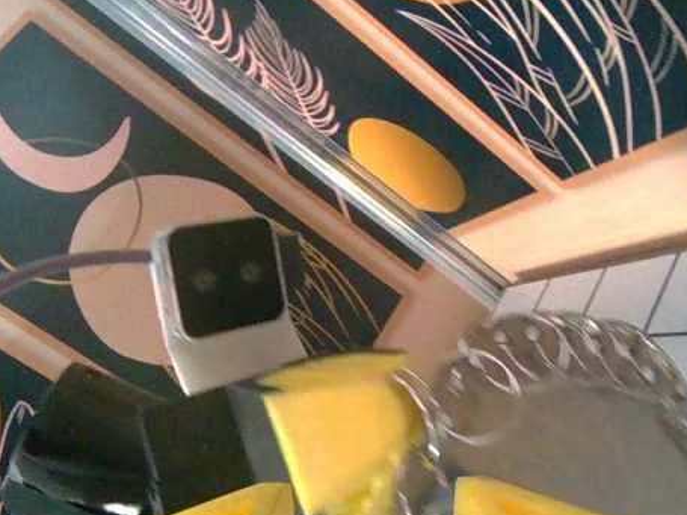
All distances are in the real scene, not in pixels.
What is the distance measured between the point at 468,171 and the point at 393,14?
0.710 ft

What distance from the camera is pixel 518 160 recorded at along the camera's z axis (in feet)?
2.13

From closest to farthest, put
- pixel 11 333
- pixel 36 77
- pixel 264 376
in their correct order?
pixel 264 376 < pixel 11 333 < pixel 36 77

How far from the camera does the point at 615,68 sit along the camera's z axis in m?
0.48

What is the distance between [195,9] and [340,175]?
10.93 inches

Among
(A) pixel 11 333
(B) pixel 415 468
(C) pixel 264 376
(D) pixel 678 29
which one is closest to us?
(B) pixel 415 468

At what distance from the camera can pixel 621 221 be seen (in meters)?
0.63

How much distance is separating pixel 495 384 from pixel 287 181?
28.41 inches

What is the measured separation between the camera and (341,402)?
15.1 centimetres

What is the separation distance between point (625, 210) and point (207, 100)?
55.1 cm

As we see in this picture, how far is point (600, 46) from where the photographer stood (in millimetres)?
475

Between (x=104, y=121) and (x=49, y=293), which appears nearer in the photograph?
(x=49, y=293)

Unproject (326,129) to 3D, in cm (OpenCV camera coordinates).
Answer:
(-2.2, -17.4, 82.2)

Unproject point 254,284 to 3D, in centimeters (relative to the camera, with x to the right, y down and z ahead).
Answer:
(-3.4, 1.0, 22.7)

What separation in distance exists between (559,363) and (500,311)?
0.70 m

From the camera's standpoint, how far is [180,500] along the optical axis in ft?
0.61

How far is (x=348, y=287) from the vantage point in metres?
0.85

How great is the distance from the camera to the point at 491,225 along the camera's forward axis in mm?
794

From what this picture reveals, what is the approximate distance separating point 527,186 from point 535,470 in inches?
22.69

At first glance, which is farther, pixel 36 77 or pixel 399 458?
pixel 36 77

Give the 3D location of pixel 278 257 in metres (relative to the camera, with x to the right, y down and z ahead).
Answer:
(-0.025, 0.000, 0.233)

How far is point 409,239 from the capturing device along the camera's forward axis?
878 mm

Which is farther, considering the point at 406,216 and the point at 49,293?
the point at 406,216
